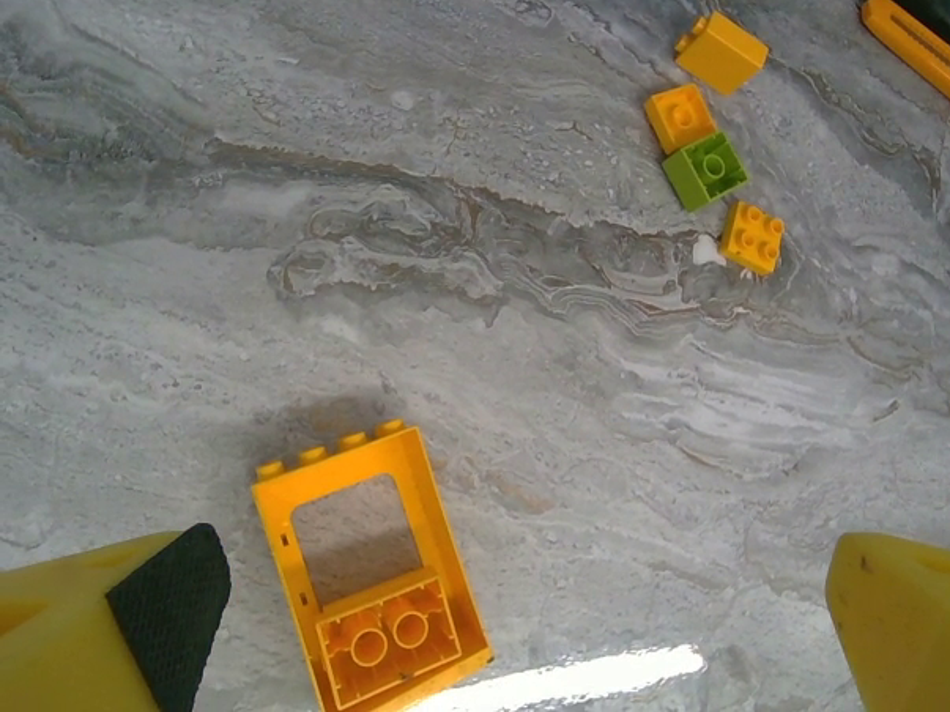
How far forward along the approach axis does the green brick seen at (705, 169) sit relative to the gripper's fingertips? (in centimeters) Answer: 26.0 cm
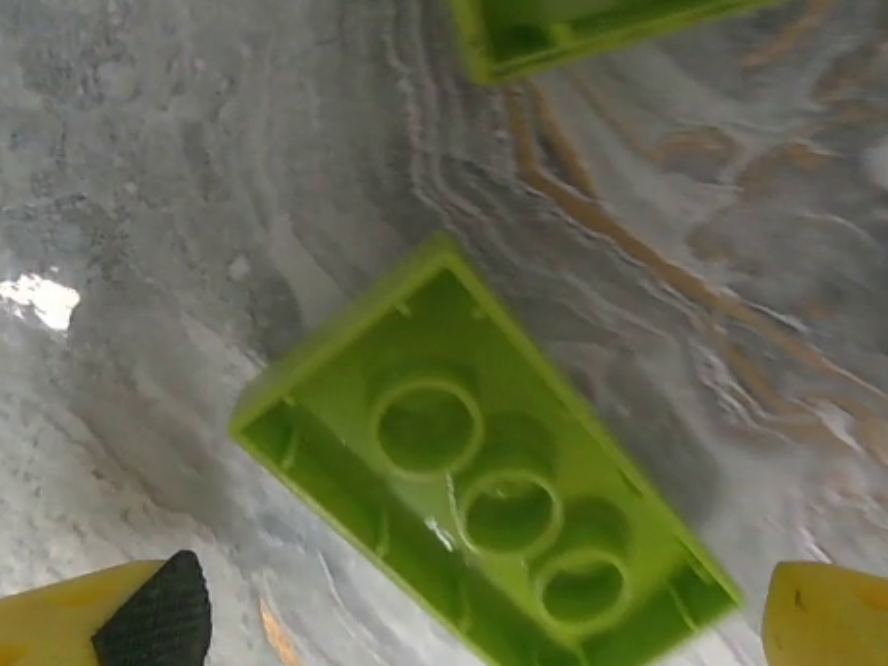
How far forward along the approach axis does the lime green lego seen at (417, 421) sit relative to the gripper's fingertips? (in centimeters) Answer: 0.7 cm
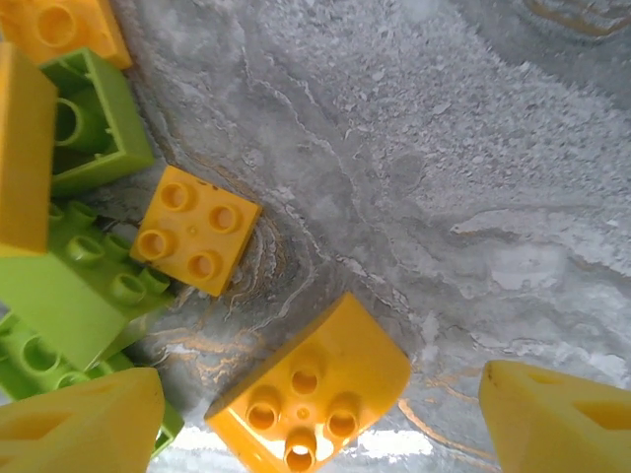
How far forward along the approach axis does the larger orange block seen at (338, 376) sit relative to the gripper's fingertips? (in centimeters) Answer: 1.3 cm
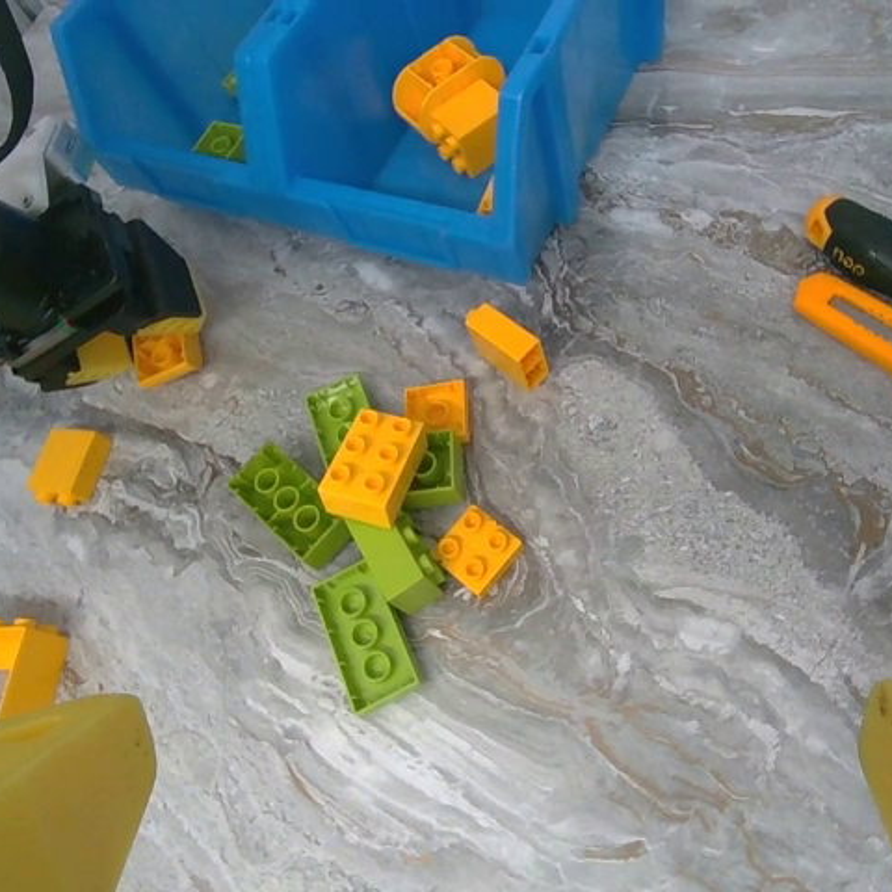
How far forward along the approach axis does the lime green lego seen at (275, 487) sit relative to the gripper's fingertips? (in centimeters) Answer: 24.6 cm
